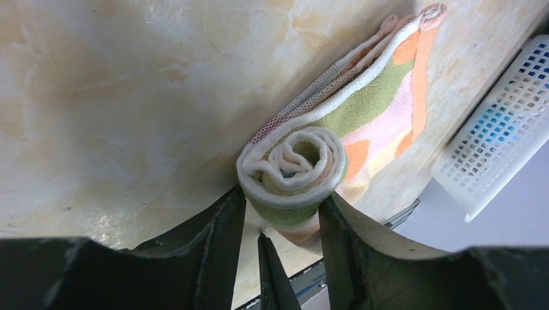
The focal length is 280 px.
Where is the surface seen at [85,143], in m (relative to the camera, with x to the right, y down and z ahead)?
(-0.058, -0.003, 0.082)

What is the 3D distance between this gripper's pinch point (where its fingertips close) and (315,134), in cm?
3.7

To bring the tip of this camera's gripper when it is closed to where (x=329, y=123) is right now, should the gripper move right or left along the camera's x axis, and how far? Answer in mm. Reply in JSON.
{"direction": "right", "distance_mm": 26}

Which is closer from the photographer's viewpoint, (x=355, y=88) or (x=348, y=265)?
(x=348, y=265)

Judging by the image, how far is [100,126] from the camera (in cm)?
8.2

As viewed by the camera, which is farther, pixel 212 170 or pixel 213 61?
pixel 212 170

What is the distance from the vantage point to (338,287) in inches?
3.67

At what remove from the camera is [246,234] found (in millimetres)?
188

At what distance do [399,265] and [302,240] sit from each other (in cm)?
13.3

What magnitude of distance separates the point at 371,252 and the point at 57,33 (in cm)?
8.8

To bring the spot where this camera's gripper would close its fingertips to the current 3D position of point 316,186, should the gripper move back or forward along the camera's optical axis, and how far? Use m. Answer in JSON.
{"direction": "back", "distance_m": 0.018}

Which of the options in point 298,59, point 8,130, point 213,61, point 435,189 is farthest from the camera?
point 435,189

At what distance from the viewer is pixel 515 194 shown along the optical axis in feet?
2.089

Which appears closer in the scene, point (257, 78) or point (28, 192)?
point (28, 192)

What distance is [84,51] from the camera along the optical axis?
69mm

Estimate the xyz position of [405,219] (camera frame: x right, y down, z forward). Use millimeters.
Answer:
(363, 187, 797)

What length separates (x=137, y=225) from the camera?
0.116 meters

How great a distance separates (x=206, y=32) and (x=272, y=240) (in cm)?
17.4

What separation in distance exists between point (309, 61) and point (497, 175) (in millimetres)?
482

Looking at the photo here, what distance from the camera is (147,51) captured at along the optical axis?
0.259 ft

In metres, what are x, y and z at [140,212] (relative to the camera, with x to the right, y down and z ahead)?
(-0.056, 0.023, 0.113)

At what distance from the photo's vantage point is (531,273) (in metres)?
0.031

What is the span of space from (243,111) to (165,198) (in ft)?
0.163

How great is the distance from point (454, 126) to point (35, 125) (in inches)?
21.23

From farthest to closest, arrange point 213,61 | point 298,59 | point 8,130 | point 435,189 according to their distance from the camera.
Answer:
1. point 435,189
2. point 298,59
3. point 213,61
4. point 8,130

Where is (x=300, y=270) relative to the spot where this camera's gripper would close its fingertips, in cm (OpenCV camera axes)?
(2.7, 12.4, 19.5)

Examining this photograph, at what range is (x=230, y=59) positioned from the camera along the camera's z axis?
0.325 feet
